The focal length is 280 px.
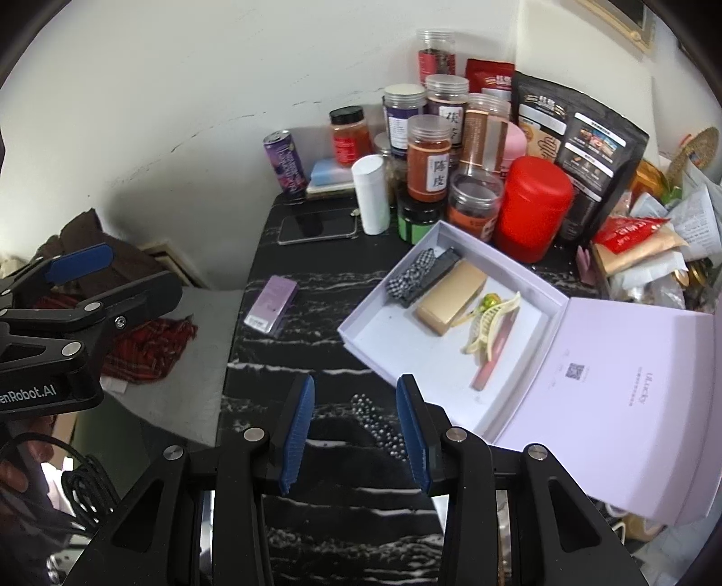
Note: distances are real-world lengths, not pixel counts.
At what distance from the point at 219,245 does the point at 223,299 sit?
167mm

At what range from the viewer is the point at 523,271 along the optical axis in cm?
32.2

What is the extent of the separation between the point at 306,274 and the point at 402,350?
7.77 inches

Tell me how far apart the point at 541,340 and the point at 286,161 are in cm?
51.8

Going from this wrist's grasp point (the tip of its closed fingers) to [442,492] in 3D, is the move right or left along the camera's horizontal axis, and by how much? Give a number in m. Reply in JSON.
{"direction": "right", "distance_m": 0.024}

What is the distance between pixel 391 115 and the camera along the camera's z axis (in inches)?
12.36

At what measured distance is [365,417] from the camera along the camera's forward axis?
32.0 cm

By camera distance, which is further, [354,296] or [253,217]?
[253,217]

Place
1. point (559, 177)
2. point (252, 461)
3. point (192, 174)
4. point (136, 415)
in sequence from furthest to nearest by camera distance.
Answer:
point (136, 415)
point (192, 174)
point (559, 177)
point (252, 461)

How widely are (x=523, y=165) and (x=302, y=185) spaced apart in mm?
410

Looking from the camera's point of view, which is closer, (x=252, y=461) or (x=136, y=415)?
(x=252, y=461)

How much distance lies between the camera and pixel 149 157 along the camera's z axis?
45.4 cm

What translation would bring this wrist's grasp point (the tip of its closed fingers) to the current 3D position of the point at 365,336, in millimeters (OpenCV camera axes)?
(12, 3, 239)

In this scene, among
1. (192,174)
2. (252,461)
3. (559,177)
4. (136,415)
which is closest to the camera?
(252,461)

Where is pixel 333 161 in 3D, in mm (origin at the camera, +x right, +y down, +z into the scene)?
(-43, -281, 483)

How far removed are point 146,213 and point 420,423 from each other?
2.892ft

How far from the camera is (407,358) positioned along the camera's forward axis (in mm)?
346

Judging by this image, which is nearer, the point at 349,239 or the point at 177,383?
the point at 349,239

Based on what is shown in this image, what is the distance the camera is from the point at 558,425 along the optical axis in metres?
0.192

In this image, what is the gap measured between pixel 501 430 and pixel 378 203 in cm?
34.6

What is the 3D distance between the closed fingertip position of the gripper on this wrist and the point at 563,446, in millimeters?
209

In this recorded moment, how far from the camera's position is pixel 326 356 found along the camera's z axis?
0.367 m

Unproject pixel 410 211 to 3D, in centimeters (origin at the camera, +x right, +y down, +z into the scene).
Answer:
(7.8, -13.7, 37.2)

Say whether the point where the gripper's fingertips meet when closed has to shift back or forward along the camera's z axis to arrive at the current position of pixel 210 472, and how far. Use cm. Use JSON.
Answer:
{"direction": "back", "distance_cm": 6.7}

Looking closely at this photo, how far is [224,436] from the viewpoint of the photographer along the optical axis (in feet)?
1.082

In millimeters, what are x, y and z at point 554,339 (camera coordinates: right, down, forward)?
(234, 37, 265)

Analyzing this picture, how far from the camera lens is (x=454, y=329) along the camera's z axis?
1.156ft
